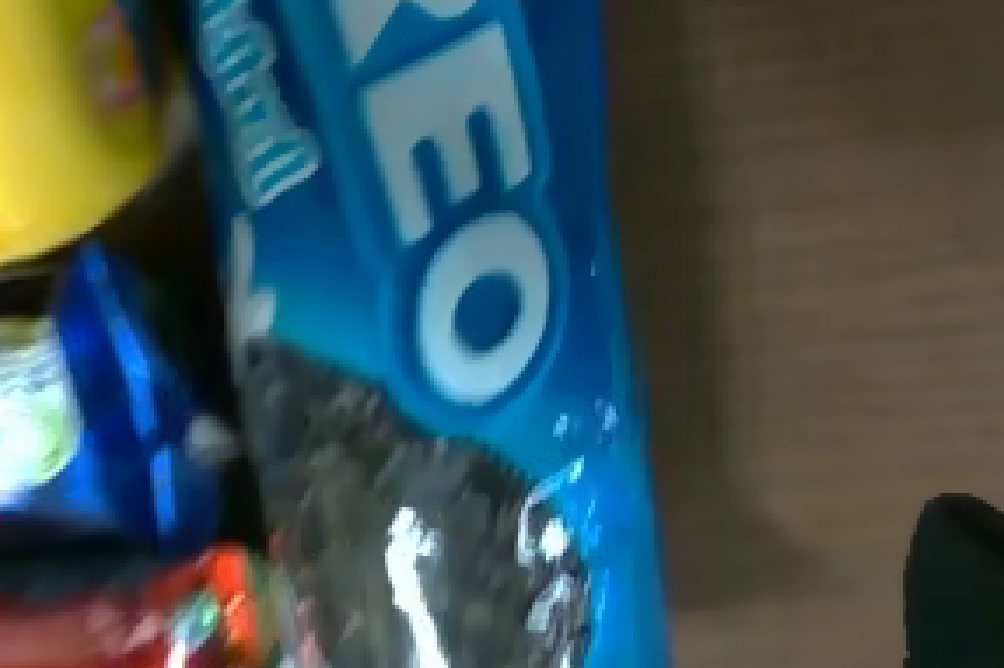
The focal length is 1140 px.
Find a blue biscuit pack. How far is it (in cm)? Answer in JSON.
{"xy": [400, 75], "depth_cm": 10.2}
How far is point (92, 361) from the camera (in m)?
0.128
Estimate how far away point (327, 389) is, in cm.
10.9
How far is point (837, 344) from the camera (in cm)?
14.4
